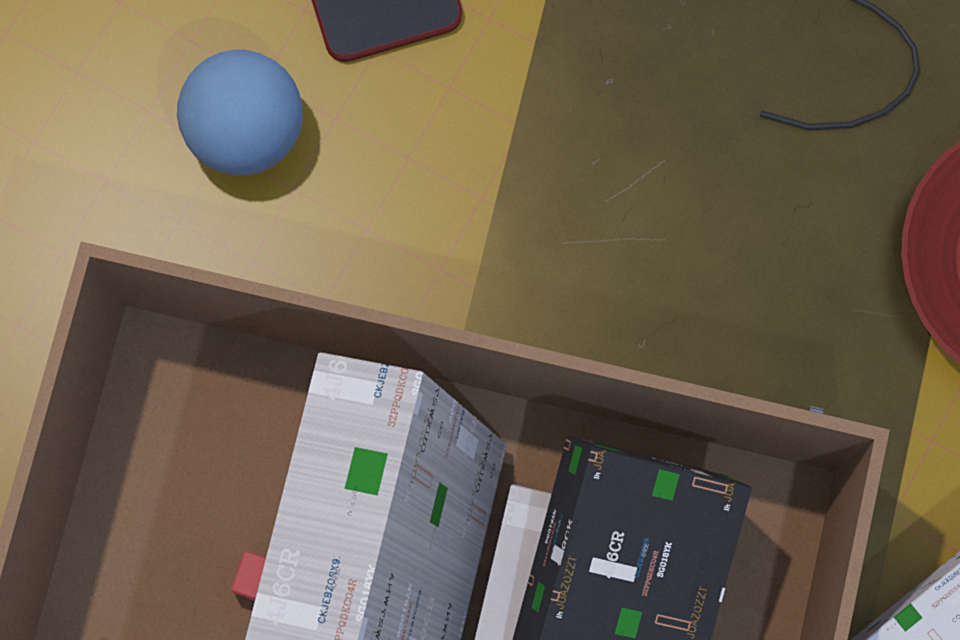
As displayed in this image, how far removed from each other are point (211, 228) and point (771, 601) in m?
0.359

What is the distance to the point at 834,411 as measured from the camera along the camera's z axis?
1.182 meters

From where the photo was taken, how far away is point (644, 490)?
1.070 metres

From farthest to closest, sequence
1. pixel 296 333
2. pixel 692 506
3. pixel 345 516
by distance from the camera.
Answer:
pixel 296 333 > pixel 692 506 > pixel 345 516

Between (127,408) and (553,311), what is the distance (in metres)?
0.233

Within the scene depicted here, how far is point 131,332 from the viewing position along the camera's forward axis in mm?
1185

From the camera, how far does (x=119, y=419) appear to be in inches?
46.27

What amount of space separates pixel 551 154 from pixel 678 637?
0.926ft

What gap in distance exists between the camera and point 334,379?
1015mm

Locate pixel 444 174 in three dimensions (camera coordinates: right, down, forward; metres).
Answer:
(-0.019, -0.079, 1.207)

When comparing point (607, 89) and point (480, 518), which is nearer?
point (480, 518)

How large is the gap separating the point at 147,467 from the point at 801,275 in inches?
14.36

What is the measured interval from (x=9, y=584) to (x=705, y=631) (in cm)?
33.8

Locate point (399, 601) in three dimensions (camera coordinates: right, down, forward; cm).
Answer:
(-3.7, 13.1, 103.0)

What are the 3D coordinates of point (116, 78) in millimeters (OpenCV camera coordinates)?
(-200, -133, 1217)

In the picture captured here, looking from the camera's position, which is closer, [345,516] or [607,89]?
[345,516]

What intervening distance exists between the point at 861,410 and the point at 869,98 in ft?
0.570

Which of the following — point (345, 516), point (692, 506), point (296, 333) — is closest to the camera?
point (345, 516)

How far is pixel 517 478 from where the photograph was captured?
3.840 ft

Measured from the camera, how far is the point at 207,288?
1.083 meters

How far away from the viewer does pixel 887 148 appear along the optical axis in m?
1.211

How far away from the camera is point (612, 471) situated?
1065 mm
